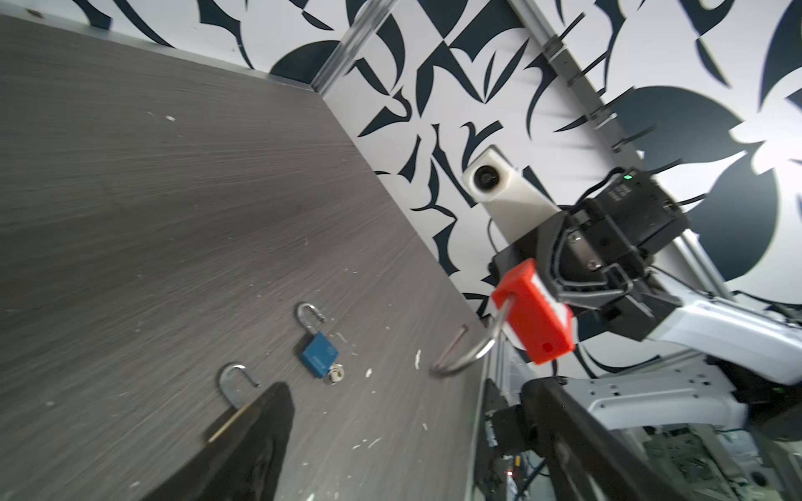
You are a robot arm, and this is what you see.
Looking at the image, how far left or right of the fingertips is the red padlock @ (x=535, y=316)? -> right by 0.060 m
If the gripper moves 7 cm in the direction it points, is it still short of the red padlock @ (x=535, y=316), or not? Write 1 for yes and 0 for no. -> 0
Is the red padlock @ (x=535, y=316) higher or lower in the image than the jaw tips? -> higher
